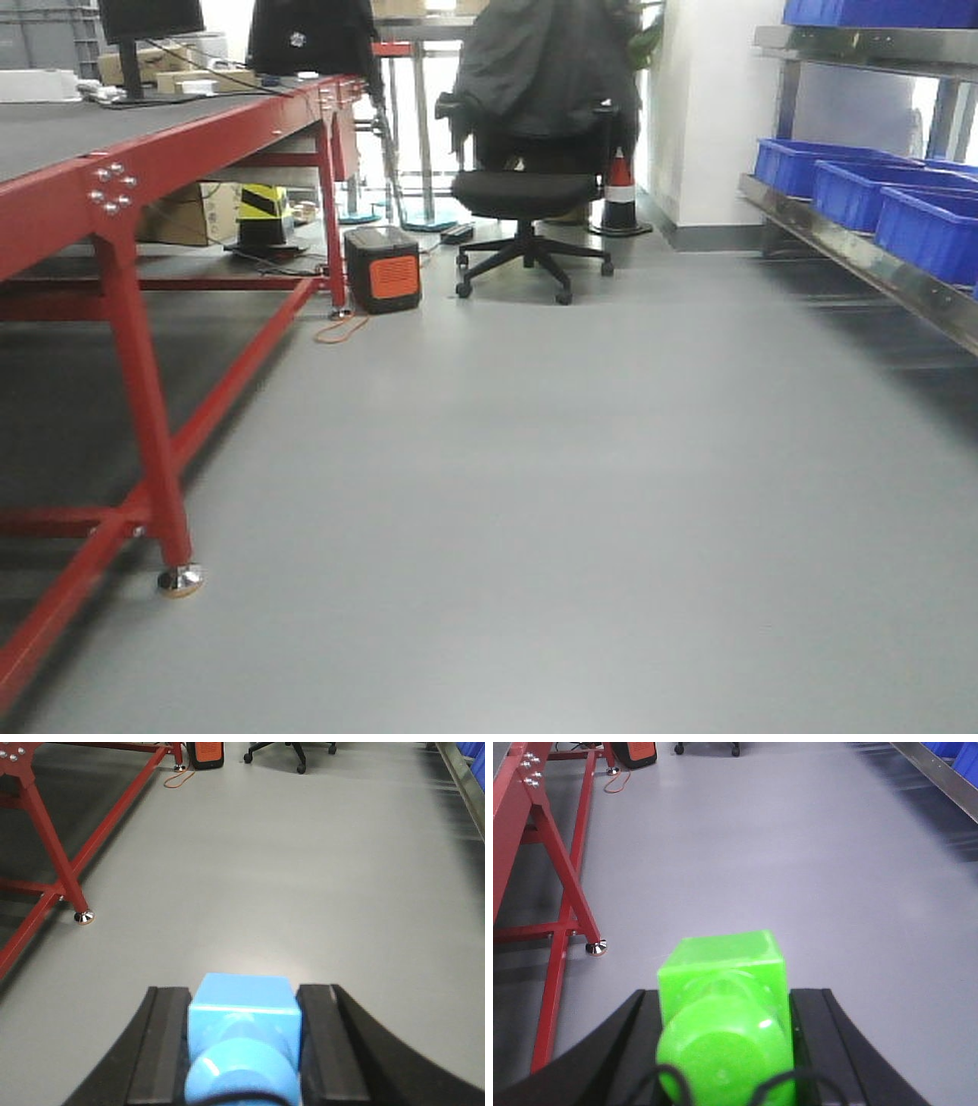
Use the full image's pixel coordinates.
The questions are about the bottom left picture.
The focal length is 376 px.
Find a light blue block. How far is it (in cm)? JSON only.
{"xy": [242, 1015], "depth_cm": 10.5}
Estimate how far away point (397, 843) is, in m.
1.999
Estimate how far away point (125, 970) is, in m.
1.430
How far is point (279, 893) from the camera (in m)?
1.727
